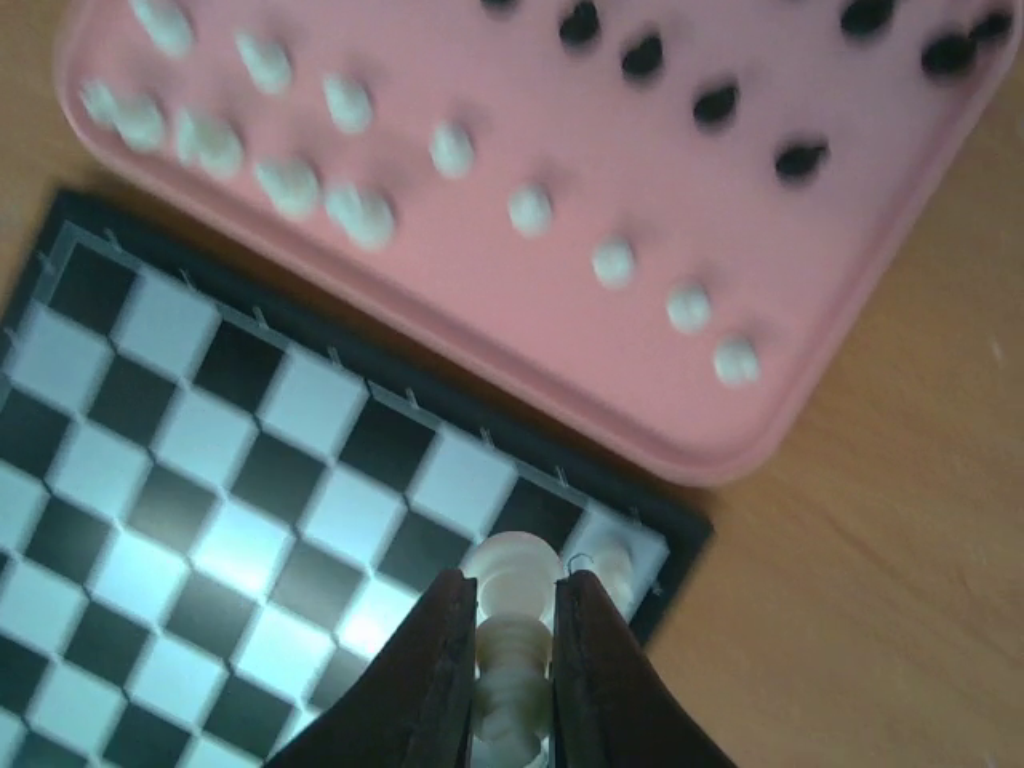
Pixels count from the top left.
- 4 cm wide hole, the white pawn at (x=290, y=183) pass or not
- Yep.
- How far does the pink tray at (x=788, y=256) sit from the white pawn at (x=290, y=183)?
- Around 19.3 cm.
